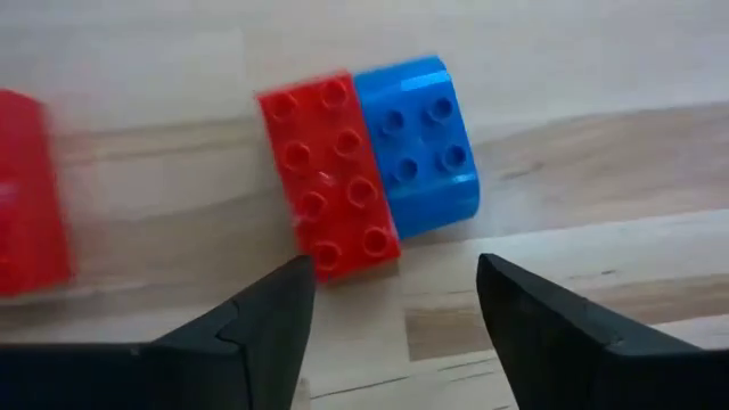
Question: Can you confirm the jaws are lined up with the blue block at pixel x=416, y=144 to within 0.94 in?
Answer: No

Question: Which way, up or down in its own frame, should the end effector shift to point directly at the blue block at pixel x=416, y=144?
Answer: Up

